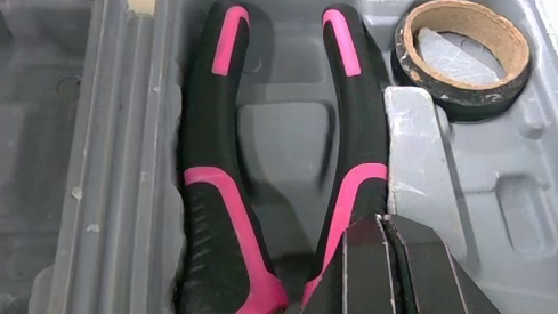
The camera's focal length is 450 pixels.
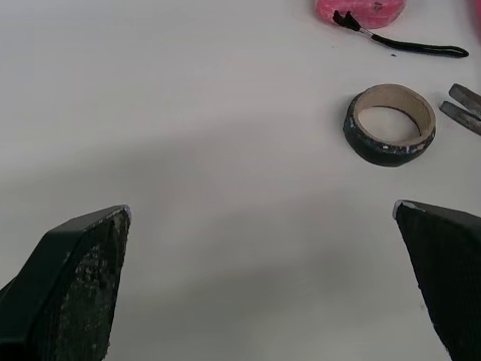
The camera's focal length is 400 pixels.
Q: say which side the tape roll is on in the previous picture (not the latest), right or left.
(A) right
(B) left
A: (A)
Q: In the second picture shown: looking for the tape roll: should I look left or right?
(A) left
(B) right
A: (B)
